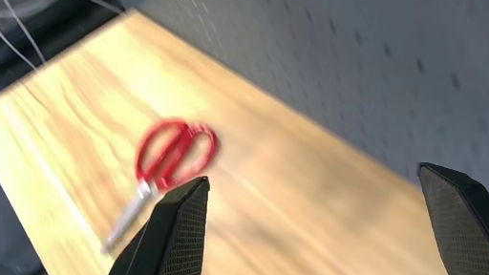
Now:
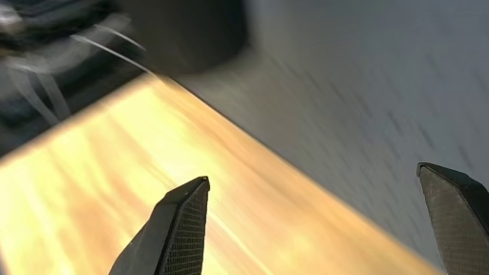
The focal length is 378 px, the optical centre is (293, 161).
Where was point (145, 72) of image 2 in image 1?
[118, 14]
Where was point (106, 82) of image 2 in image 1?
[78, 25]
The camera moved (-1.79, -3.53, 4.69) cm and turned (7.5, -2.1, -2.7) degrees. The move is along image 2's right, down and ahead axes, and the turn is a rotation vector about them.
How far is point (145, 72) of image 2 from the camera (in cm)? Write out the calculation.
In image 1: (118, 14)
Lens distortion: small
Without the rotation = (118, 14) rotated by (-7.5, 2.1, 2.7) degrees = (147, 63)
Parallax in y = 63 - 72 = -9 px, too small to triangulate
Depth by eye ~ 81.2 cm
